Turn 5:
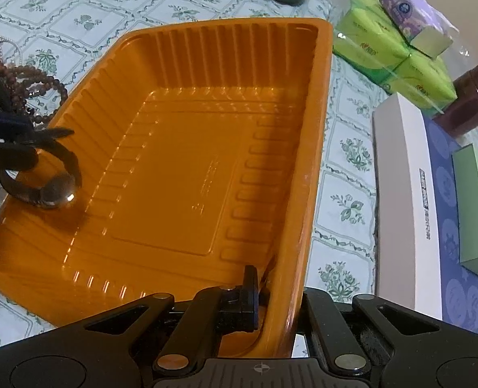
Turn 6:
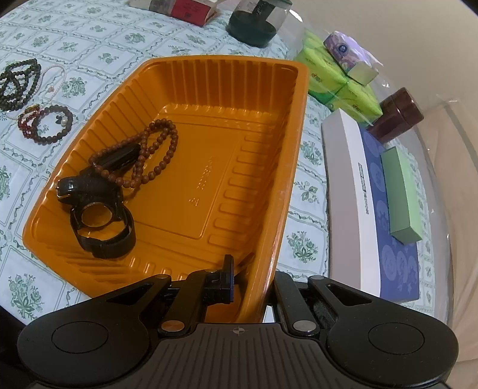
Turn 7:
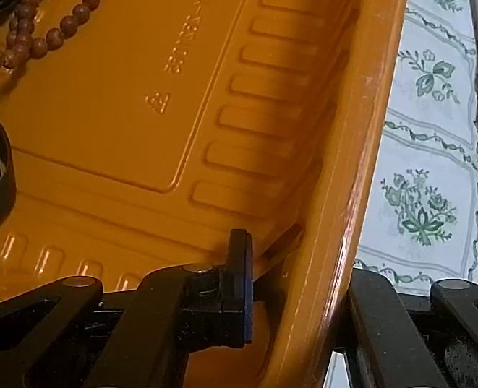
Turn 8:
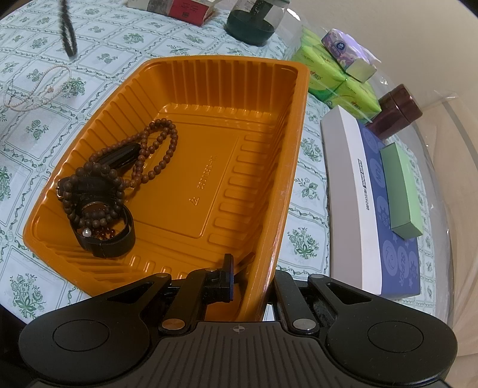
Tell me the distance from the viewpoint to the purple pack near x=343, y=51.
Approximately 0.394m

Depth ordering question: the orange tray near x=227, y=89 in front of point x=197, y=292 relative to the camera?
Nope

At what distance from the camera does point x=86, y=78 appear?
Approximately 0.234m

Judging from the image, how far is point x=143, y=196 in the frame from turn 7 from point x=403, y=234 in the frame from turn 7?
Approximately 0.157m

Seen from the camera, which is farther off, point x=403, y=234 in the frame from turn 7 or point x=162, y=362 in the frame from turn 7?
Point x=403, y=234 in the frame from turn 7

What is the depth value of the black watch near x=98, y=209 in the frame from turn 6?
Approximately 0.182m

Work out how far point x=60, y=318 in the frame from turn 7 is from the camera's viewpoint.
Approximately 0.077m

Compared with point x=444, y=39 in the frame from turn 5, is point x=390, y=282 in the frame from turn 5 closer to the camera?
Yep

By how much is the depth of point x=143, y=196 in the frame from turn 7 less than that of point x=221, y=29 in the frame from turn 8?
0.231m

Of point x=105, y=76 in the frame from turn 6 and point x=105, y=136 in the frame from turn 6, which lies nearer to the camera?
Point x=105, y=136 in the frame from turn 6

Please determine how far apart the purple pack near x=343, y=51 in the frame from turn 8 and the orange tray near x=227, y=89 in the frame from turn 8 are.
Approximately 0.385m

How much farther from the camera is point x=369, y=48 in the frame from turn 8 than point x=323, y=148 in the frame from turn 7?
0.777m

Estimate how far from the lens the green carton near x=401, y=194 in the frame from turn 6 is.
Approximately 0.334m

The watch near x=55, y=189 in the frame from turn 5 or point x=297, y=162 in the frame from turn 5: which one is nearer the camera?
Point x=297, y=162 in the frame from turn 5

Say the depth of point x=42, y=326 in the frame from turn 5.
Approximately 0.180m

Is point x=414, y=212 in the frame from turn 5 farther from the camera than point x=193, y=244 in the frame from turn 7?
Yep

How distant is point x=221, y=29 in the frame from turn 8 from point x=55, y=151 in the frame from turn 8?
Approximately 0.469m

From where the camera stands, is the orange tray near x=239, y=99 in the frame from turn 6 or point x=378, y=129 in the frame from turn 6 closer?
The orange tray near x=239, y=99 in the frame from turn 6

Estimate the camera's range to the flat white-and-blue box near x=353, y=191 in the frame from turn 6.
Approximately 0.310m

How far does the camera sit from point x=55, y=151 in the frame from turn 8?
Approximately 0.189m

